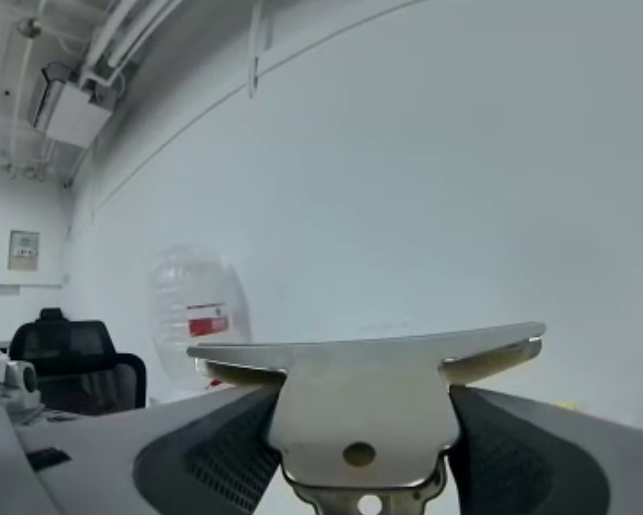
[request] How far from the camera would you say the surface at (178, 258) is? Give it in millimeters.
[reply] Approximately 904 millimeters.
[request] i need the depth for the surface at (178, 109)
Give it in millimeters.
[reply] Approximately 1543 millimeters.
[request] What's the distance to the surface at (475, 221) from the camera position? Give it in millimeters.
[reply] Approximately 588 millimeters.
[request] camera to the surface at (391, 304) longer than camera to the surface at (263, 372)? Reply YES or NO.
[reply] YES.
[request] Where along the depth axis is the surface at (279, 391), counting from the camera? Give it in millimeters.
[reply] Approximately 94 millimeters.
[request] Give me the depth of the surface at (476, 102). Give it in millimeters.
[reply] Approximately 596 millimeters.
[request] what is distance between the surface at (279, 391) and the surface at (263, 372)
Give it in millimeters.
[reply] Approximately 14 millimeters.
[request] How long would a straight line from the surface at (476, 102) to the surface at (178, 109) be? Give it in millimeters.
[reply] Approximately 1732 millimeters.
